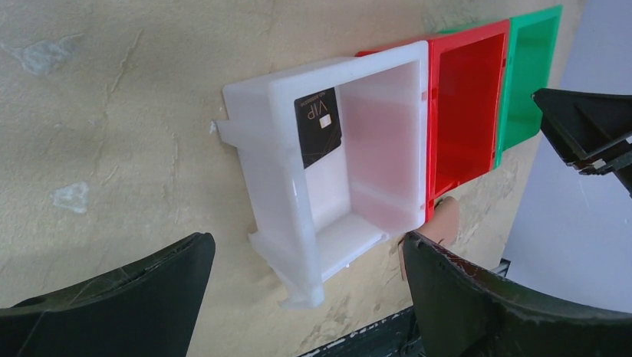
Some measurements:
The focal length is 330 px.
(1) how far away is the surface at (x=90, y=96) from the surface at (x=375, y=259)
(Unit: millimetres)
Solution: 314
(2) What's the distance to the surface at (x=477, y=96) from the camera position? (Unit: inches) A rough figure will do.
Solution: 12
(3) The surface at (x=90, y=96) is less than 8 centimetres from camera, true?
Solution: no
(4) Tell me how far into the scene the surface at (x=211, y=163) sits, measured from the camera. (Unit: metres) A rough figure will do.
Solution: 0.22
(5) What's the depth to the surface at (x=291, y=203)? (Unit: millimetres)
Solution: 182
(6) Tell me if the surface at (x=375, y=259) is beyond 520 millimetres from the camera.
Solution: no
